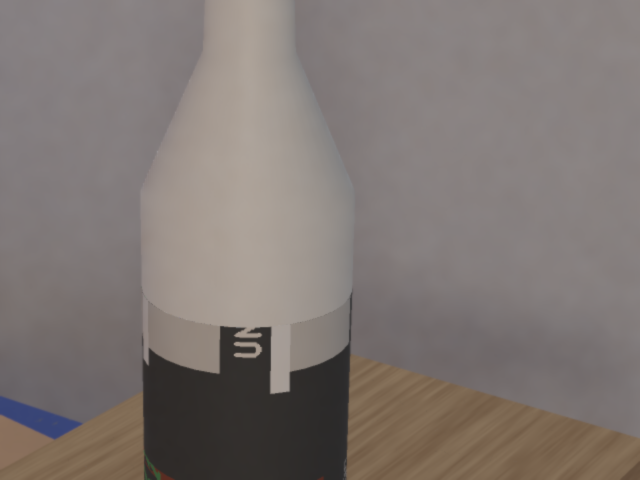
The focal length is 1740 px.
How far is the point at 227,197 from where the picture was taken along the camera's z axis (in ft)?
1.91

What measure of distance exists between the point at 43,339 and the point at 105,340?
7.5 cm

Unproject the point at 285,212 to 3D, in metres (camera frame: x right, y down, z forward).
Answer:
(-0.012, -0.009, 0.584)

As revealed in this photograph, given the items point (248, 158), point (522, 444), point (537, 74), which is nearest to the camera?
point (248, 158)

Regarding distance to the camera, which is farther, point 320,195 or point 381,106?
point 381,106

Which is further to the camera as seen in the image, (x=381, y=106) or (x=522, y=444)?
(x=381, y=106)

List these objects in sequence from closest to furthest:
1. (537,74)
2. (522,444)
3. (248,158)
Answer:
(248,158), (522,444), (537,74)

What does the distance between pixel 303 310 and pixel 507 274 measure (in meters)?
0.73

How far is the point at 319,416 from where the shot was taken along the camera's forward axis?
61.8cm

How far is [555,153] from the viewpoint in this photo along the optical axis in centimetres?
126.0

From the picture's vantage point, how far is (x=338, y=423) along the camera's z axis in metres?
0.63

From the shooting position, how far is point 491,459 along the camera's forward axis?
0.83 meters

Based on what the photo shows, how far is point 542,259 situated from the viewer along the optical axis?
1.29 m

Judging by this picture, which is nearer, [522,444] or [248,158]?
[248,158]

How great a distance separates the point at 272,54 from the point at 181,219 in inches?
2.50

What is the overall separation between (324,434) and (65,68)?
92.0 centimetres

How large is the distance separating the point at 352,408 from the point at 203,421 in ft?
0.90

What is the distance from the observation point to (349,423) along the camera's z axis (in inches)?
33.87

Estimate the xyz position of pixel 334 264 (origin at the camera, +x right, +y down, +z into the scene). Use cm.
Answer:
(0.5, 0.8, 60.3)

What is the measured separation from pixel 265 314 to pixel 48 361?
1.04m

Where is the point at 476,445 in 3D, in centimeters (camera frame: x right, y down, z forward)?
(7.6, 9.9, 84.2)

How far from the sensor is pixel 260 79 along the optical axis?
23.00 inches

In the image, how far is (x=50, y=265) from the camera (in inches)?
61.74
